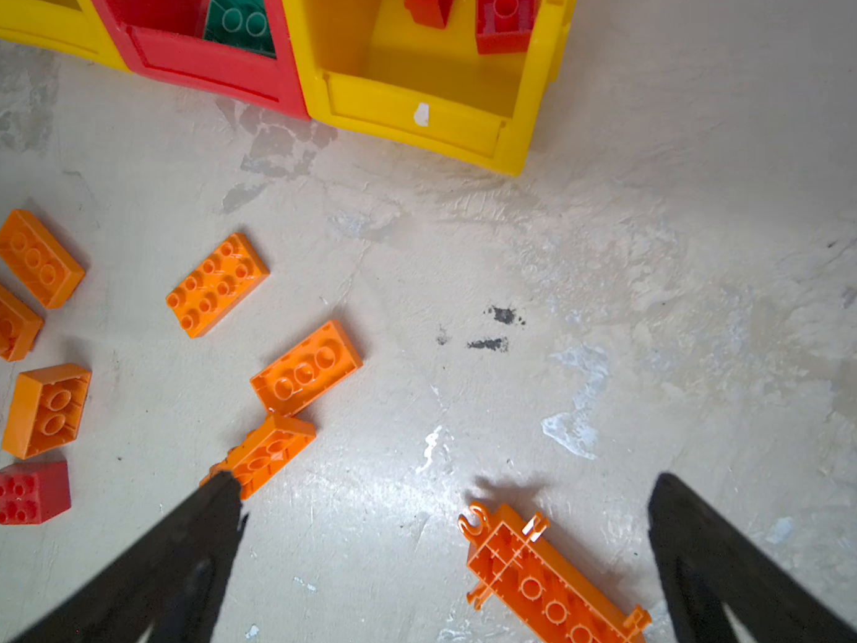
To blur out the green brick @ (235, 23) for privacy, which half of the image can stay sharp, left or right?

right

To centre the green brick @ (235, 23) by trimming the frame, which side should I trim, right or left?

right

